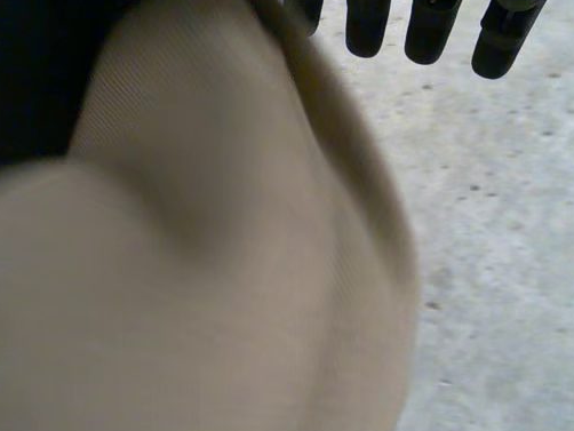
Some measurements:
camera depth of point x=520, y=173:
51.5 cm.
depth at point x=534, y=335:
48.6 cm.
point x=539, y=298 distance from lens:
49.2 cm.
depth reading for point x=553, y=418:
47.2 cm.
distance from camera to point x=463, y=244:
50.6 cm.
